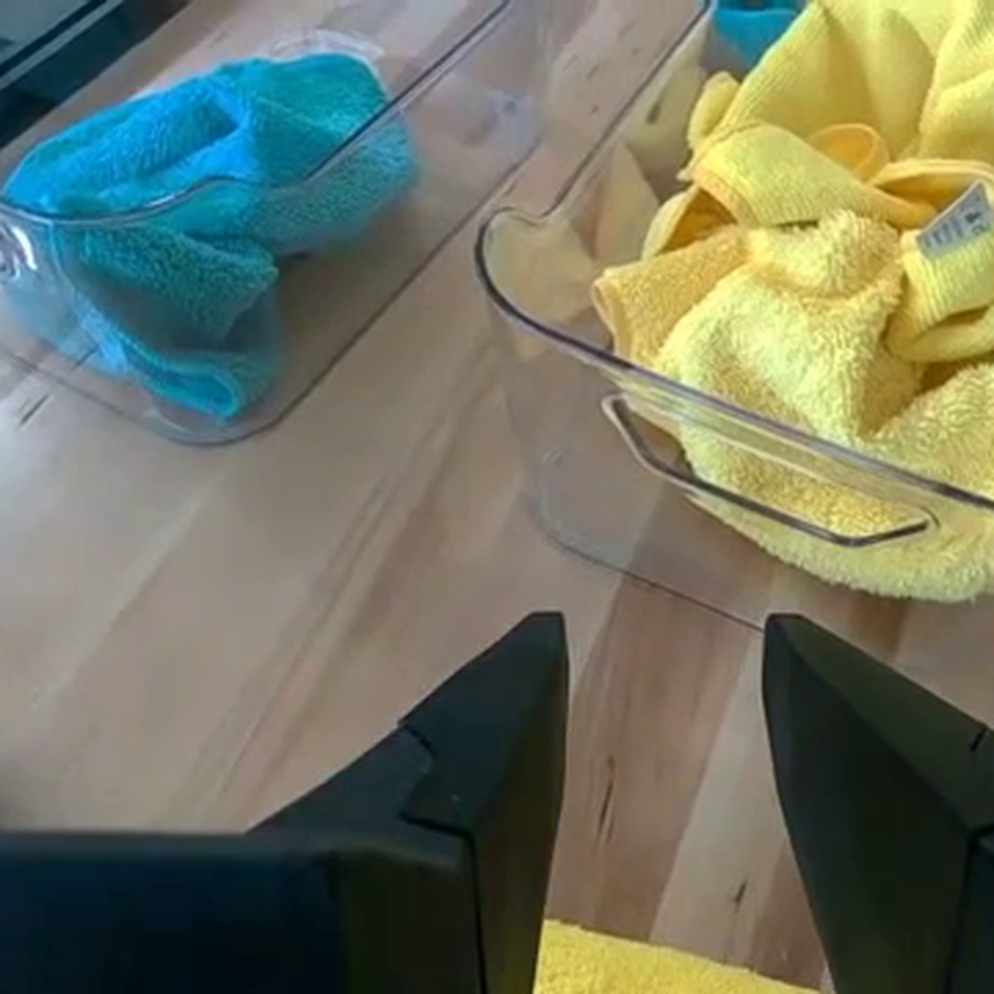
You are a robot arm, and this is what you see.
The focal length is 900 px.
Question: displacement to the teal towel at [211, 147], fingertip origin, gripper axes
I need it in cm.
Answer: left 13.1 cm, up 6.6 cm, forward 20.4 cm

Question: How far laterally do the gripper fingers have to travel to be aligned with the bright yellow towel at [592, 953] (cm)?
Answer: left 1.1 cm

Question: How far should the end effector advance along its axis to be level with the bright yellow towel at [592, 953] (cm)?
Answer: ~4.7 cm

Question: The bright yellow towel at [592, 953] relative to the end effector axis, up/down, as seen from the wrist camera (cm)?
Answer: down 9.6 cm

